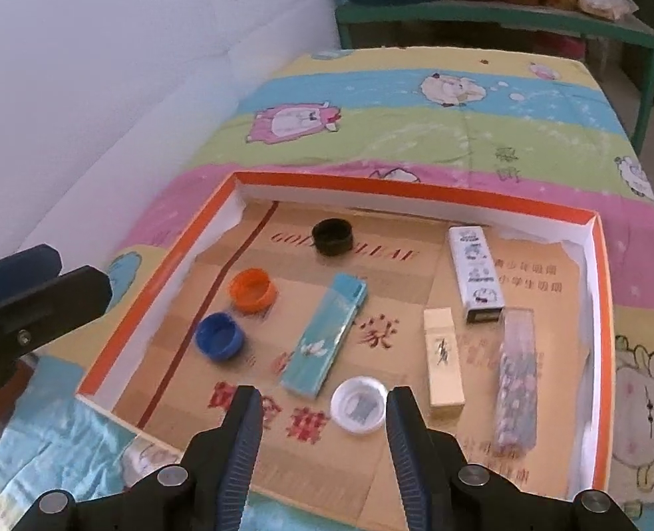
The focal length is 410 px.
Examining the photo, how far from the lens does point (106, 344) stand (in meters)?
0.242

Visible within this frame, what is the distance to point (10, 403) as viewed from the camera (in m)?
0.264

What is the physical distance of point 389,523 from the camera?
172mm

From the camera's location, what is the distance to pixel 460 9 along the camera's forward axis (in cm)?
77.9

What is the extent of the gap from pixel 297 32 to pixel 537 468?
78.4cm

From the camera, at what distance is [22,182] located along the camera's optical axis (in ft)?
0.889

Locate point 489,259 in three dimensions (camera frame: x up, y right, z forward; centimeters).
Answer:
(0.5, 10.7, 25.8)

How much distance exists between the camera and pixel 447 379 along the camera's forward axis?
20.1 centimetres

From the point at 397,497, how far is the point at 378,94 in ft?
1.486

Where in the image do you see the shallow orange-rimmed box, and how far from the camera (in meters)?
(605, 302), 0.201 meters

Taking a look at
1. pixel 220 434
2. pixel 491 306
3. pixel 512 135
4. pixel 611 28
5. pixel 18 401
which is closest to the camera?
pixel 220 434

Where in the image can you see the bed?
(468, 115)

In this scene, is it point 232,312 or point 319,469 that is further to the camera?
point 232,312

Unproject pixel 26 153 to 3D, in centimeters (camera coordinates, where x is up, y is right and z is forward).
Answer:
(9.9, -25.3, 27.0)

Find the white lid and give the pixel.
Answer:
(360, 406)

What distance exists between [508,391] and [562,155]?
275 millimetres

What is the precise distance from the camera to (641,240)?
0.855 feet

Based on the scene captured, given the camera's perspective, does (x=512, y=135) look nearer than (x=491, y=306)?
No

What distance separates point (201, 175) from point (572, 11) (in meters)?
0.934

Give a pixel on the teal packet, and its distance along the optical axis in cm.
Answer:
(325, 345), 23.6 cm

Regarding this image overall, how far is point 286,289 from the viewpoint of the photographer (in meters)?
0.281
